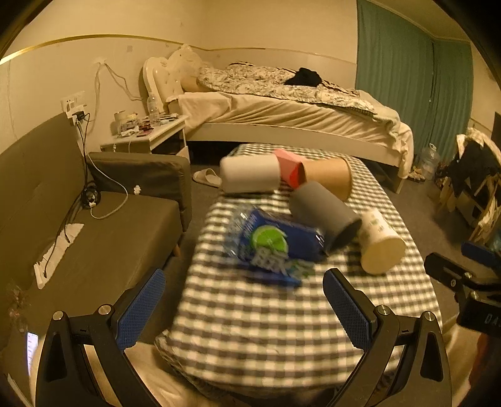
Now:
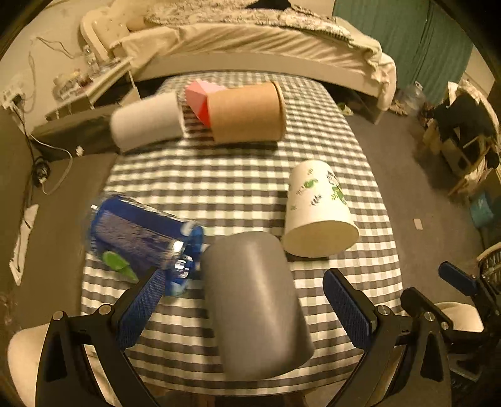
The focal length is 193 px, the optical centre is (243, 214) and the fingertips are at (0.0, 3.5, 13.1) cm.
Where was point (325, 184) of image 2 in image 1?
[383, 221]
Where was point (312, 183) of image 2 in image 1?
[375, 221]
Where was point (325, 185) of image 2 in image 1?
[383, 222]
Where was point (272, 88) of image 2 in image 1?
[343, 161]
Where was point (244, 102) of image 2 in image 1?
[325, 170]
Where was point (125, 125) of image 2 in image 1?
[238, 172]
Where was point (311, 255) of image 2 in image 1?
[376, 271]
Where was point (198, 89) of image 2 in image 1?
[286, 156]
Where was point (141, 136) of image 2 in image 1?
[246, 184]
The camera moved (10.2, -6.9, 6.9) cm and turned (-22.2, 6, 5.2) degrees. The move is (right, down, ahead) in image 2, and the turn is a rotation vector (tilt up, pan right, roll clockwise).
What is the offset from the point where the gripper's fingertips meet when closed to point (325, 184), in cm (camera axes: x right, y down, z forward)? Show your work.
Same point in image 1: (383, 221)
Lens distortion: large, but it has little effect on this depth
With the camera's turn undone = (383, 221) rotated by (22.2, -6, -5.2) degrees = (360, 133)
Parallax in y = 133 - 184 = -51 px
Pixels from centre = 133 - 214 = -81 px
Depth = (focal length * move down - pixels from centre * move ahead) / parallax = (193 * (-6.9) - (-81) * 6.9) / (-51) = (-1331.7 - (-558.9)) / (-51) = -772.8 / (-51) = 15.2 cm
Right of the camera ~ 6.9 cm
Down from the camera ~ -2.5 cm
From the fingertips = (right, down, depth) - fingertips = (6.9, -2.5, 15.2) - (0.0, 3.5, 13.1) = (6.9, -6.0, 2.1) cm
If I closed now, would that point be between the fingertips? no
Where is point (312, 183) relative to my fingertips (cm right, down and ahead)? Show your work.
Same point in image 1: (375, 221)
Lens distortion: large, but it has little effect on this depth
With the camera's turn undone = (375, 221) rotated by (22.2, -6, -5.2) degrees = (352, 134)
Parallax in y = 134 - 183 = -49 px
Pixels from centre = 134 - 214 = -80 px
Depth = (focal length * move down - pixels from centre * move ahead) / parallax = (193 * (-6.9) - (-80) * 6.9) / (-49) = (-1331.7 - (-552)) / (-49) = -779.7 / (-49) = 15.9 cm
Right of the camera ~ 6.0 cm
Down from the camera ~ -2.7 cm
From the fingertips = (right, down, depth) - fingertips = (6.0, -2.7, 15.9) - (0.0, 3.5, 13.1) = (6.0, -6.2, 2.8) cm
If I closed now, would that point be between the fingertips? no
